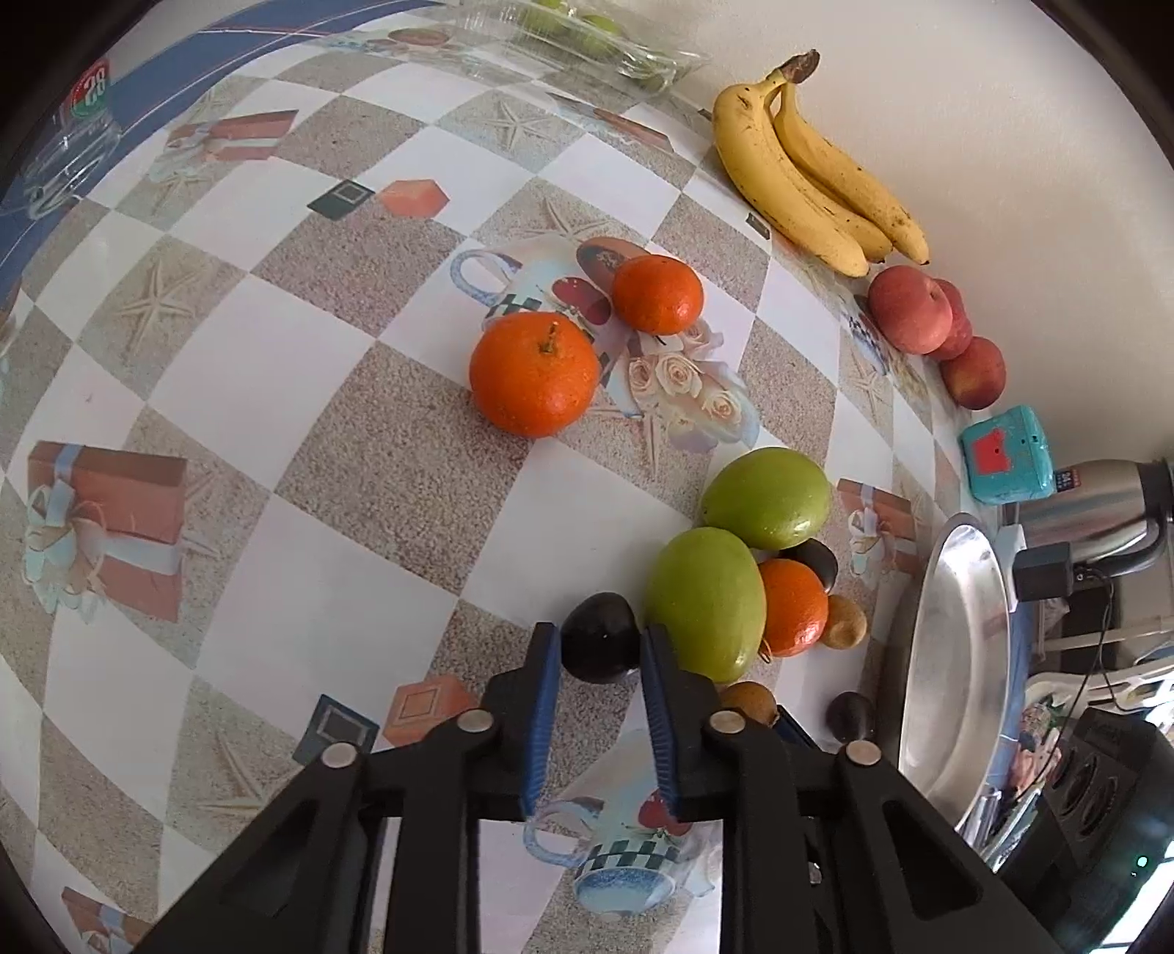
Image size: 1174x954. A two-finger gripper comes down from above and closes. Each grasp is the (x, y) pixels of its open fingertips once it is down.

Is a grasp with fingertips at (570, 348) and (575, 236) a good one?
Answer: No

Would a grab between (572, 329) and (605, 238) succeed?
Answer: No

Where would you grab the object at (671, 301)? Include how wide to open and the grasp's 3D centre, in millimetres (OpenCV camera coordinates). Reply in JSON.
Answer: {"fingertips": [[590, 264], [696, 354]], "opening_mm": 59, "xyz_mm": [21, -86, 172]}

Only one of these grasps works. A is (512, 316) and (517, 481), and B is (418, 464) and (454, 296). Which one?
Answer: A

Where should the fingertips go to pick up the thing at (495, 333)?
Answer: [[443, 344], [602, 439]]

